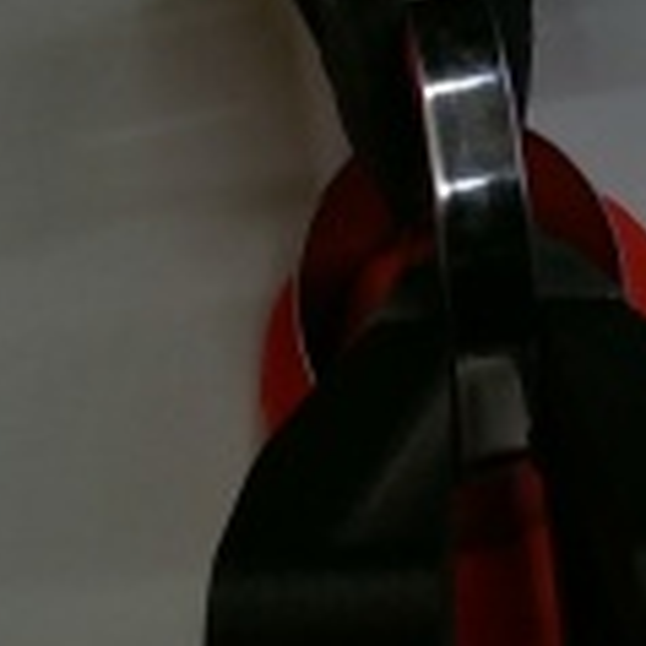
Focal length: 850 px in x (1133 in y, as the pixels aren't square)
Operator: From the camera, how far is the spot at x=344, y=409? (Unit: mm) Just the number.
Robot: 101
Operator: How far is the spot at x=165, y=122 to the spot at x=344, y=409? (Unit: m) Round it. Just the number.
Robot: 0.12
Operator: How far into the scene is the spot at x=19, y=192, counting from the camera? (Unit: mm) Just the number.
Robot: 205
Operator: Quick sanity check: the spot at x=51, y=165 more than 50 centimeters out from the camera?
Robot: No
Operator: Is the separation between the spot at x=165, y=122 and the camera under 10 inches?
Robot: Yes
